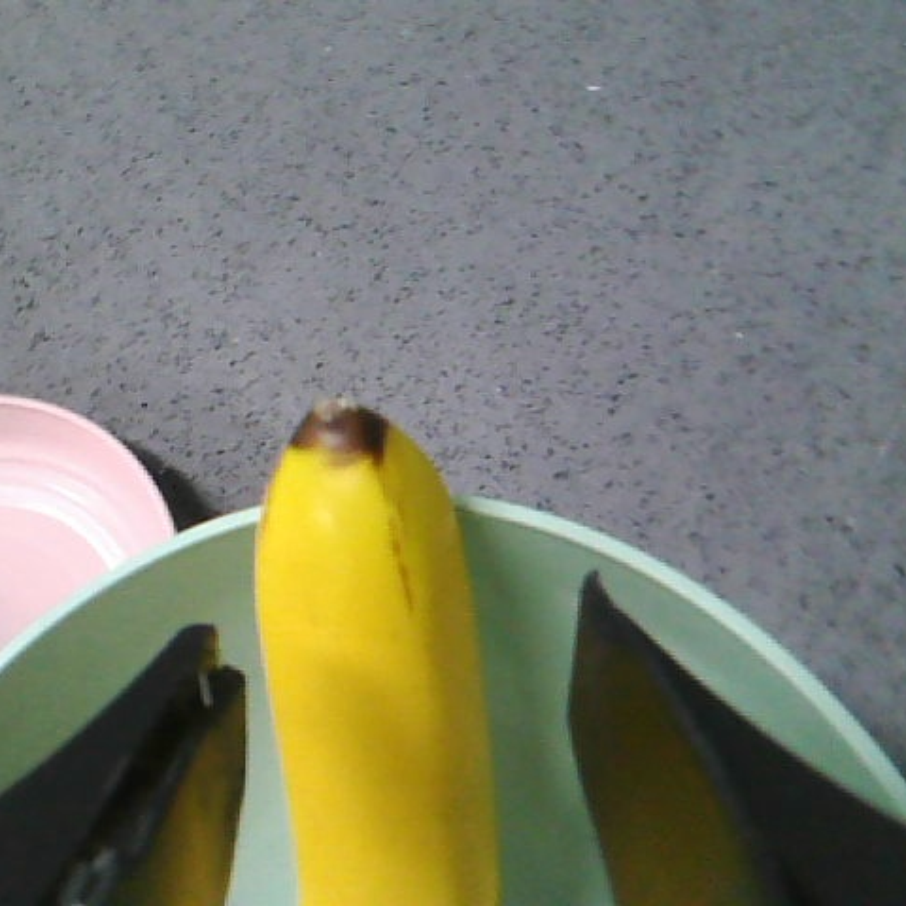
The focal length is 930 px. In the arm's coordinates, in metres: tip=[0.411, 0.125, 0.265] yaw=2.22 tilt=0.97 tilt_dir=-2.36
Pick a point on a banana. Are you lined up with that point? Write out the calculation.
Banana: at (361, 574)
Spot straight below the gripper: (474, 805)
Offset right in the picture ≈ -0.013 m
Offset up in the picture ≈ 0.030 m
Picture right, in the arm's axes = (cos(yaw), sin(yaw)) = (cos(2.22), sin(2.22)) = (-0.605, 0.797)
Picture up, in the arm's axes = (-sin(yaw), cos(yaw)) = (-0.797, -0.605)
Move = offset right · picture right + offset up · picture up = -0.013 · (-0.605, 0.797) + 0.030 · (-0.797, -0.605) = (-0.016, -0.029) m
Target = tip + move = (0.411, 0.125) + (-0.016, -0.029) = (0.395, 0.096) m
Length of the move = √((-0.016)² + (-0.029)²) = 0.033 m
Lined up (within 0.02 m)? 0.033 ≥ 0.02, so no
